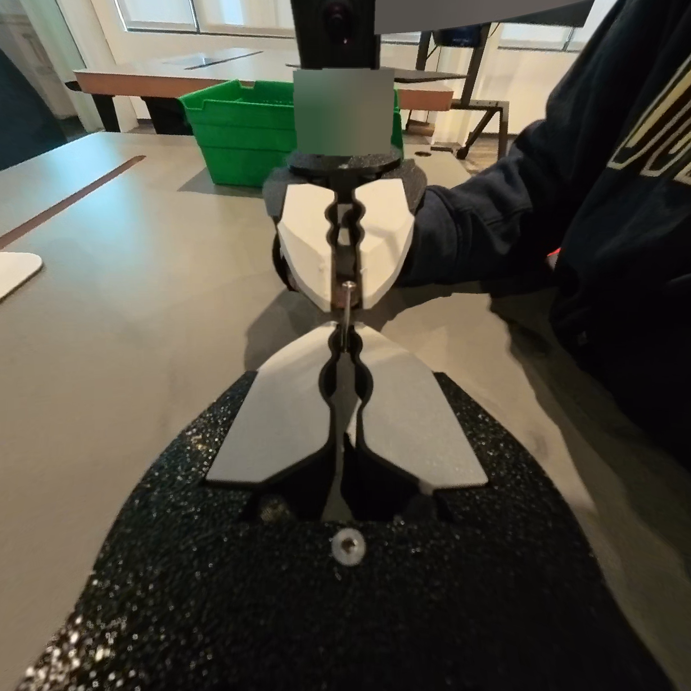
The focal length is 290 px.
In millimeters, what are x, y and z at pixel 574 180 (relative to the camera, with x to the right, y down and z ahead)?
(195, -141, 247)

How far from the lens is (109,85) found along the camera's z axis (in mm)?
578

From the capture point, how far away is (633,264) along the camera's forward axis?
17.0 centimetres

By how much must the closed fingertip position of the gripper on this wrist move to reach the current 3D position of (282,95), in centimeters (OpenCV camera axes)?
(-11.0, -42.6, 36.0)

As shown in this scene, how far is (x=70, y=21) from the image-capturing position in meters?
2.553

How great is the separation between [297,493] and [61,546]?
0.149 m

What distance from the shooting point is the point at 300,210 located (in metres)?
0.146

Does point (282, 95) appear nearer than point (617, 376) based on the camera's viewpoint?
No

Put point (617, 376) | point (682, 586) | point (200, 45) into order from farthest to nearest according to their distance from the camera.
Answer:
point (200, 45) → point (617, 376) → point (682, 586)

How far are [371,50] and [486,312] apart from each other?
0.666 feet

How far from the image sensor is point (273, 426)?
7.6 centimetres

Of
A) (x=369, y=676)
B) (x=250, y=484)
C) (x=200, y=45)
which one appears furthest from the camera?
(x=200, y=45)

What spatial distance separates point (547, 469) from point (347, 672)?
178 millimetres

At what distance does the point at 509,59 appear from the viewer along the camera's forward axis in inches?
112.04

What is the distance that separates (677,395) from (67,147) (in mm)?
905

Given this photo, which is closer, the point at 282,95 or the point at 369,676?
the point at 369,676

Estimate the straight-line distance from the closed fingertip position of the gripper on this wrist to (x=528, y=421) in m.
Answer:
0.141

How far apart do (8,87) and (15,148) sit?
0.558 ft

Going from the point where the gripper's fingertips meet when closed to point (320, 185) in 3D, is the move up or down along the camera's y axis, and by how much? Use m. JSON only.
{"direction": "up", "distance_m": 0.085}

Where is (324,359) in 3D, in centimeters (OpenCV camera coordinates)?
(-0.7, 0.5, 10.1)

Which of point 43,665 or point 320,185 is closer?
point 43,665

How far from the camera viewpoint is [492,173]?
0.285 metres

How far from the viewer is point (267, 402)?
8.4 cm

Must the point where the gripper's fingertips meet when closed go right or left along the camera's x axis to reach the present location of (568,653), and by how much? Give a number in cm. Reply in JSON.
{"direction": "right", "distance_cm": 3.0}

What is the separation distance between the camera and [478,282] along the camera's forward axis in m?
0.298

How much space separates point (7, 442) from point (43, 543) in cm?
7.2

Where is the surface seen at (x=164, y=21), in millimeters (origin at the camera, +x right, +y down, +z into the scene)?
(-1768, -3173, 2835)
